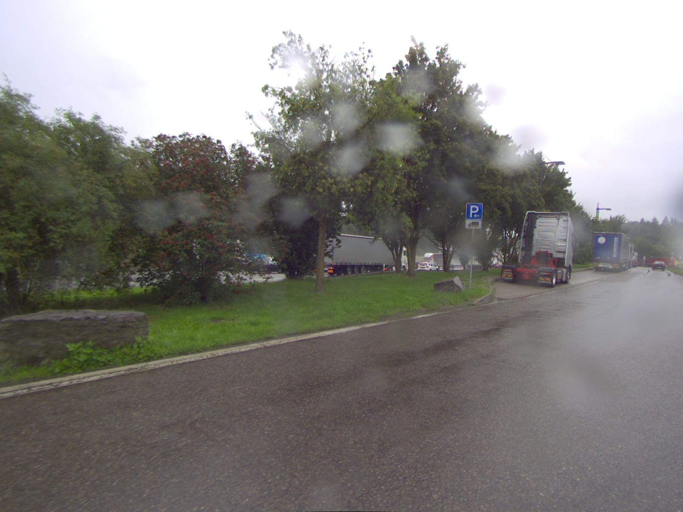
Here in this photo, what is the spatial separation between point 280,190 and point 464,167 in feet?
27.9

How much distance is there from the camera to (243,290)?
12053 mm

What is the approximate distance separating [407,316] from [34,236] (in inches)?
285

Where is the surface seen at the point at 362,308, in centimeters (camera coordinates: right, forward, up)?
(50, 1006, -121)

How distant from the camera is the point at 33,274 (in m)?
7.16

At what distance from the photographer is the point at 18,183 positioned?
6.93 meters

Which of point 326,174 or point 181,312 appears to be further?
point 326,174

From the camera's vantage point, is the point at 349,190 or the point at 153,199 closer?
the point at 153,199

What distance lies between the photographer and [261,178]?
12446 millimetres

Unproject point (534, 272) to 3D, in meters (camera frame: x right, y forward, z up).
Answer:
(9.77, 21.03, -0.81)

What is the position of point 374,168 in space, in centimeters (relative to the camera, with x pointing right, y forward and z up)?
(87, 1116, 222)

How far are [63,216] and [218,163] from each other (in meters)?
4.03

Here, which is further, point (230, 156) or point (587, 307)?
point (587, 307)

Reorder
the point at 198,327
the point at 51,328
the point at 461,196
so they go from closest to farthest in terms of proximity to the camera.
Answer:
the point at 51,328
the point at 198,327
the point at 461,196

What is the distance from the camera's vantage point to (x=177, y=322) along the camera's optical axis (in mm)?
7826

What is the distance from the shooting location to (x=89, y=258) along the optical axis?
321 inches

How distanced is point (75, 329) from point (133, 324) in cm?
70

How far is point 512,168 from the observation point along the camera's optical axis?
1076 inches

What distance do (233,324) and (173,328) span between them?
1.03m

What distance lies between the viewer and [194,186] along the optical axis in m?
10.5

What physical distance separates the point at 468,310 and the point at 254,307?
5.26m

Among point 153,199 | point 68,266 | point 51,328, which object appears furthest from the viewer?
point 153,199

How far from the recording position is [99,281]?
856 cm
